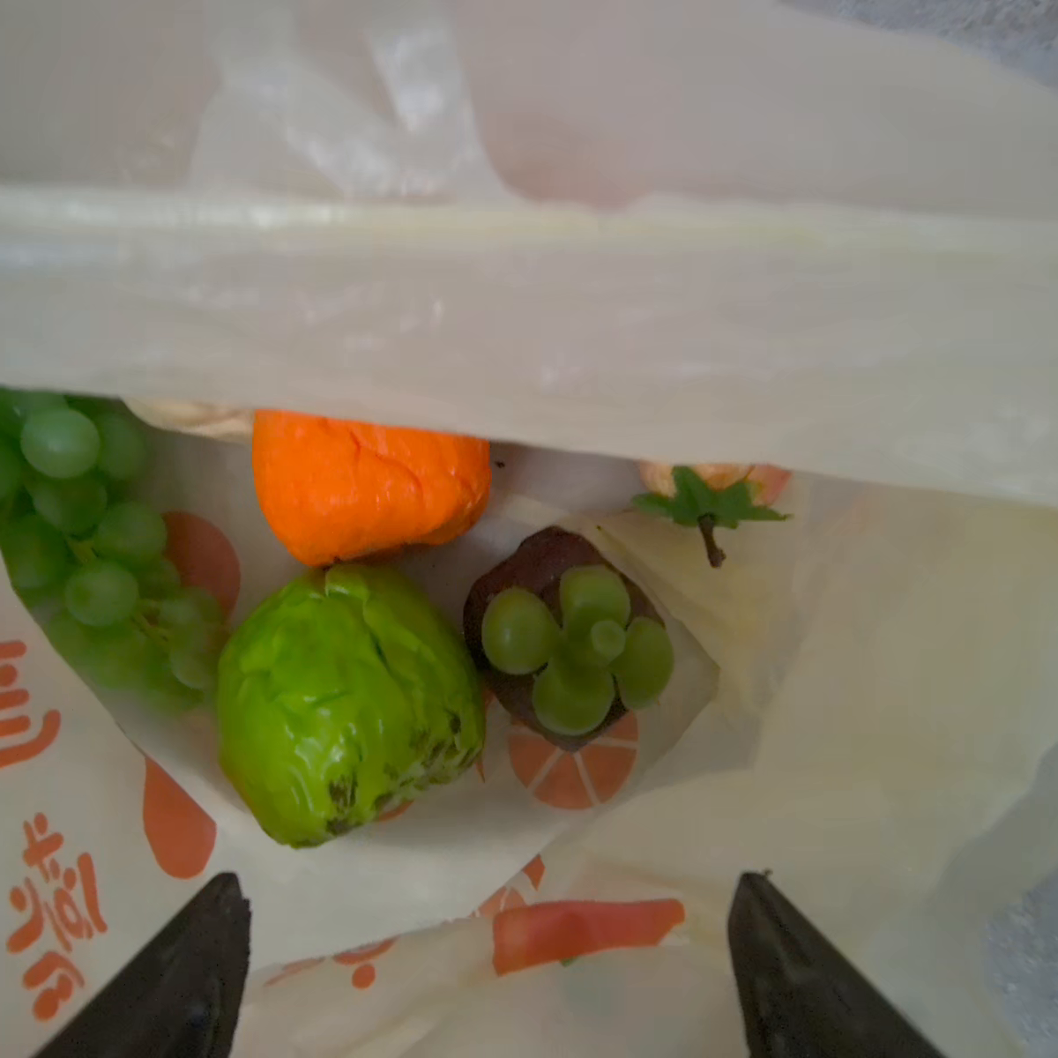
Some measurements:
Sweeping a sheet leftward across the whole view, which ends up covered first: the dark mangosteen at (570, 641) or the orange fruit at (368, 485)?
[A] the orange fruit
[B] the dark mangosteen
[B] the dark mangosteen

When a scanner sweeps this picture from top to bottom, does it reach the orange fruit at (368, 485) later than the bumpy green ball at (349, 701)?
[A] no
[B] yes
[A] no

Seen from the camera, is the motion left or right when the hand shifts sideways from where the orange fruit at (368, 485) is to where the dark mangosteen at (570, 641) is?
[A] left
[B] right
[B] right

If you covered the right half of this photo with your hand, would most of the bumpy green ball at (349, 701) still be visible?
[A] yes
[B] no
[A] yes

